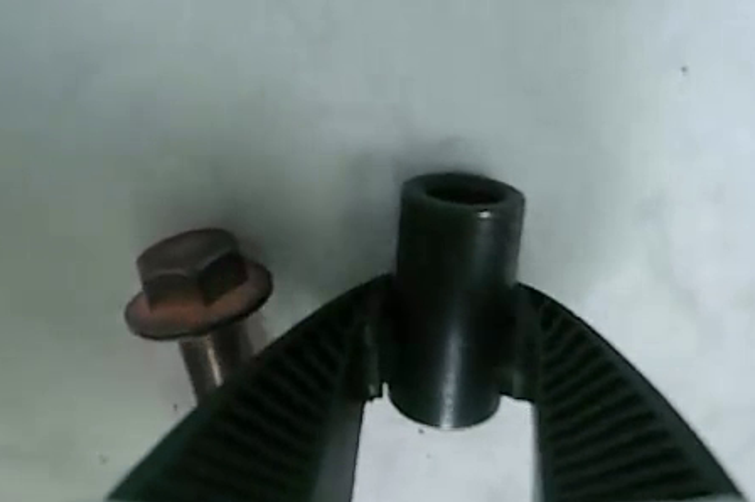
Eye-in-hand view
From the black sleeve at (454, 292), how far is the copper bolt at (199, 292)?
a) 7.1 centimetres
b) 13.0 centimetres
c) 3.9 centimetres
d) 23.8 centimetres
c)
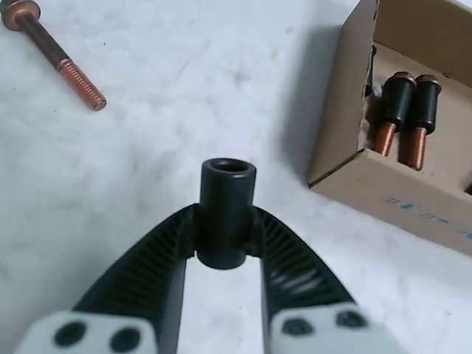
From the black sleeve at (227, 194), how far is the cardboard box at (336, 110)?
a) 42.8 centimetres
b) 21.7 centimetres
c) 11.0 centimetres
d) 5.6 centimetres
c)
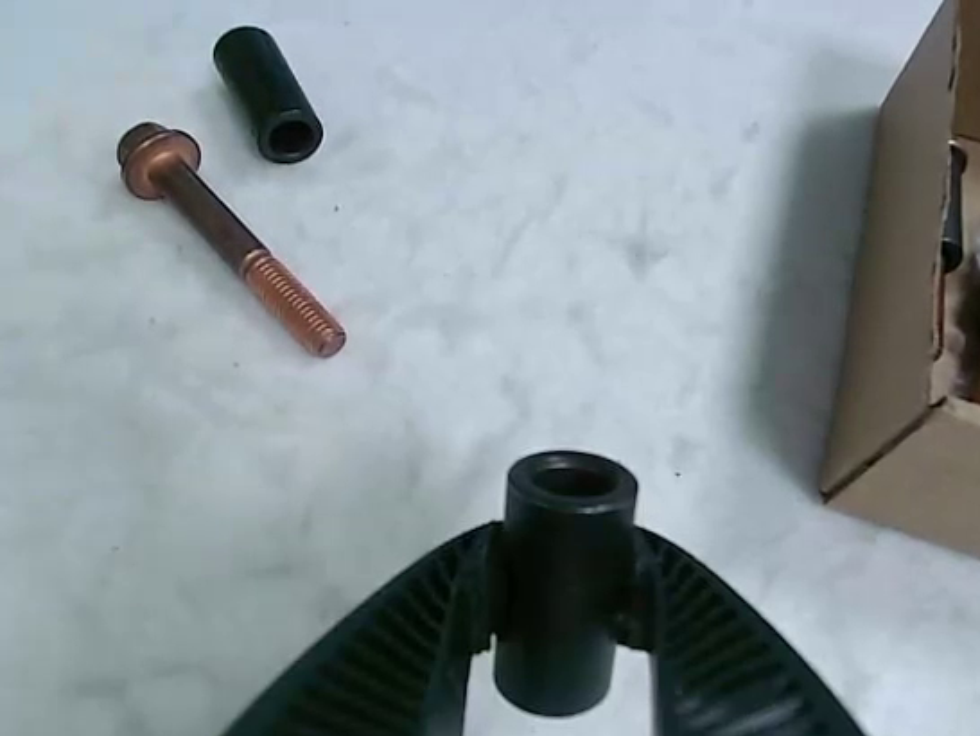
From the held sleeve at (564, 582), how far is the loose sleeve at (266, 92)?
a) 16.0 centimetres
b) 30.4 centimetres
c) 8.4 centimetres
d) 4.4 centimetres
a)
